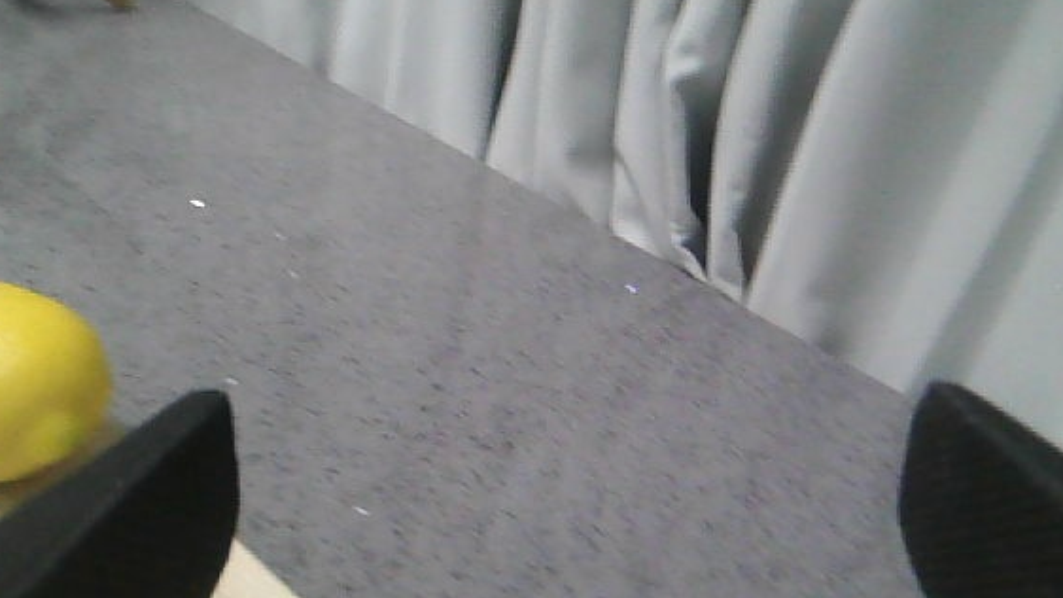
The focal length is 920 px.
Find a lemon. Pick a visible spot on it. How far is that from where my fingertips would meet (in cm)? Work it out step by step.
Where the fingertips would meet: at (591, 451), depth ≈ 11.7 cm
Lemon: at (42, 385), depth ≈ 30.6 cm
Ahead = object depth − fingertip depth = 30.6 − 11.7 = 18.9 cm
Right of the fingertips ≈ -17.9 cm
Down from the fingertips ≈ 2.9 cm
Straight-line distance = √(ahead² + right² + down²) = √(18.9² + (-17.9)² + 2.9²) = 26.2 cm
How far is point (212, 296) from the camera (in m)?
0.48
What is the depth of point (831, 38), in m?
0.50
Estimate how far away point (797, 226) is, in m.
0.53
